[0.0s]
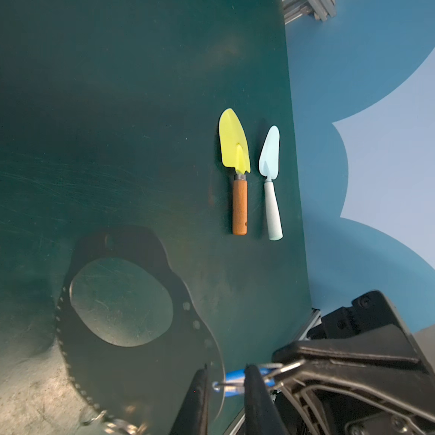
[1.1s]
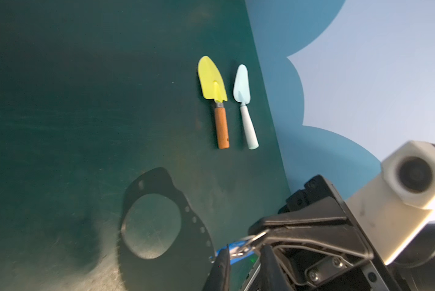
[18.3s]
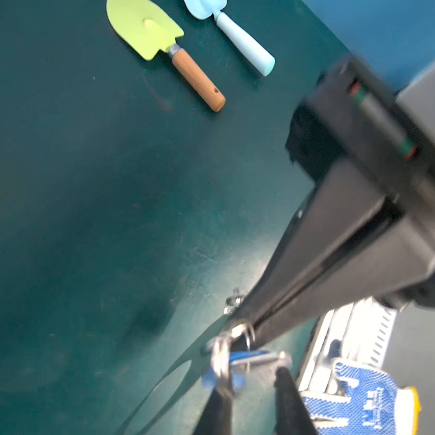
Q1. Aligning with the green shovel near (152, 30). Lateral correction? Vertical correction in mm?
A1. left by 126 mm and up by 174 mm

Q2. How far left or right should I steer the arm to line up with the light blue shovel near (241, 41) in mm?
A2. left by 12 mm

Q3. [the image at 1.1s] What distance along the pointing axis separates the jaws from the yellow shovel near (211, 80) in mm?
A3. 366 mm

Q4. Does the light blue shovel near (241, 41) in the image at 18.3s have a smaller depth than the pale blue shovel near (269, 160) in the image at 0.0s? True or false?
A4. true

